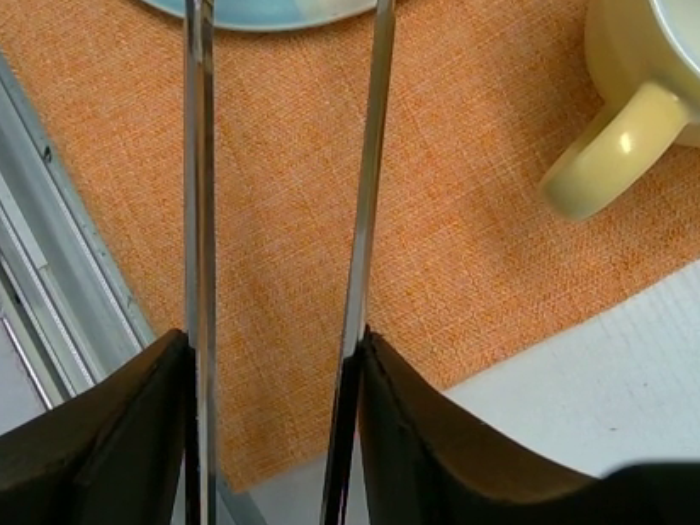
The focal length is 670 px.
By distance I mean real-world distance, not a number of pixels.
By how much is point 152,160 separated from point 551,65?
0.512ft

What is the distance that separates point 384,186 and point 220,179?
0.214 ft

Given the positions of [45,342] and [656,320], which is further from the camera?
[45,342]

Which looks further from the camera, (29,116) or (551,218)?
(29,116)

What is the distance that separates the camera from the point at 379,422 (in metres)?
0.11

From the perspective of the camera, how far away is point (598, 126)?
0.21 meters

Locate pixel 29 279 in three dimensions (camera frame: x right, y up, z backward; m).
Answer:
(-0.145, -0.008, -0.290)

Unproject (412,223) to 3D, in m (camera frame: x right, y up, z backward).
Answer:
(0.023, 0.015, -0.255)

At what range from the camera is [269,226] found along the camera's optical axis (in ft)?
0.86

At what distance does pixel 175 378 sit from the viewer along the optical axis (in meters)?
0.12

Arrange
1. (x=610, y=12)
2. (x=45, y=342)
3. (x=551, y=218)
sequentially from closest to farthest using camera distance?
(x=610, y=12) → (x=551, y=218) → (x=45, y=342)

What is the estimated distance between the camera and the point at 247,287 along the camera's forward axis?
0.863ft

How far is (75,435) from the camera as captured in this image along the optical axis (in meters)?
0.08

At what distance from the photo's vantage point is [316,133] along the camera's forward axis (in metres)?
0.26

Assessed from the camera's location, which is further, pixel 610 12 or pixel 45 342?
pixel 45 342

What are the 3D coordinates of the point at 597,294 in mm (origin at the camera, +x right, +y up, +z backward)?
(89, -12, -247)

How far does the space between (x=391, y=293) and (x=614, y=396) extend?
0.09 m

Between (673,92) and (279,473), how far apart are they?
0.20 meters

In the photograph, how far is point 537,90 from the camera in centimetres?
24.7

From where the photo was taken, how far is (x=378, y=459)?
0.11 m

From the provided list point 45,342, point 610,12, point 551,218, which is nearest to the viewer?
point 610,12

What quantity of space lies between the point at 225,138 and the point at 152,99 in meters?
0.03

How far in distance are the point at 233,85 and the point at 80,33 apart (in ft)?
0.22
